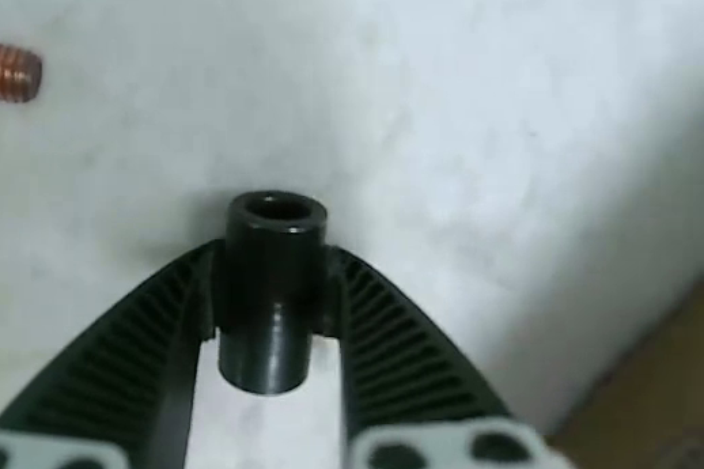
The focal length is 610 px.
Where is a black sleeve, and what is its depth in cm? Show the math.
Position in the image: (271, 291)
Endpoints: (260, 393), (284, 192)
Apparent size = √((284 − 260)² + (393 − 192)²) = 202 px
Actual size ≈ 4.2 cm
Distance from the camera = focal length × actual size / apparent size = 610 × 4.2 / 202 = 12.7 cm
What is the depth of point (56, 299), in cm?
13.0
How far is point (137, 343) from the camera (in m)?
0.10
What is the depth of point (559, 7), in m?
0.12
